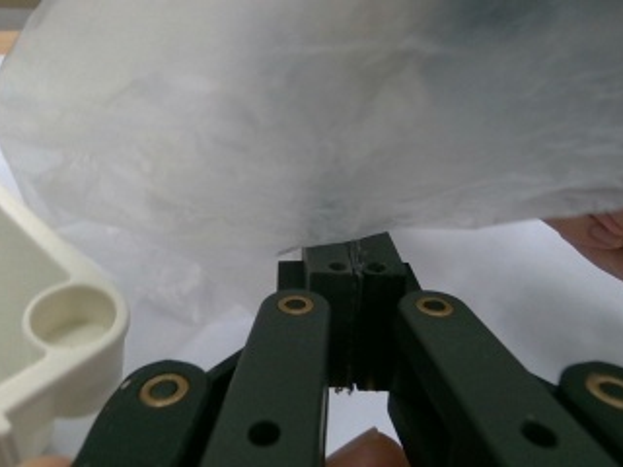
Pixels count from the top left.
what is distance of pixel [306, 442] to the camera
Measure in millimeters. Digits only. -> 48
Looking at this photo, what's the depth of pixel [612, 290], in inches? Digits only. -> 12.1
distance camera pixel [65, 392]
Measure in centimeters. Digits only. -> 7.8
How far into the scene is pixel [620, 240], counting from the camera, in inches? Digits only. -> 7.6
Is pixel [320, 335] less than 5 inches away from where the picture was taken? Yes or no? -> Yes.
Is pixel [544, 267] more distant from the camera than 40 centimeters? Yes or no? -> No.
